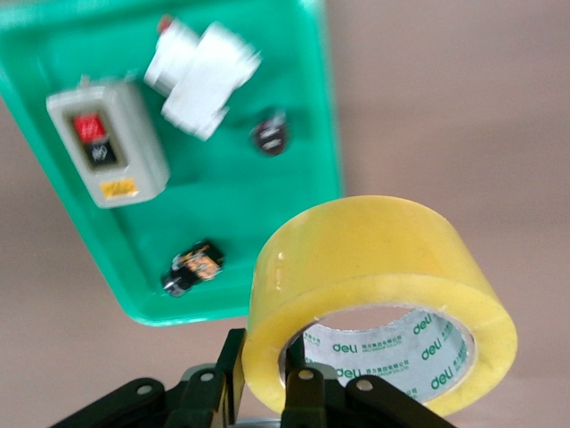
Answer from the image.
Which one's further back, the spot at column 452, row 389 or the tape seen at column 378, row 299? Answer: spot at column 452, row 389
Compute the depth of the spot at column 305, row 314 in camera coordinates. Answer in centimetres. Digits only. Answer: 12.0
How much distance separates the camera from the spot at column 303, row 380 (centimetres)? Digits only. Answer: 11.4
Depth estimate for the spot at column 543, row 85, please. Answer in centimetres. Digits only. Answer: 30.1
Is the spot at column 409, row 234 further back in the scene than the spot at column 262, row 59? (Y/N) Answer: N
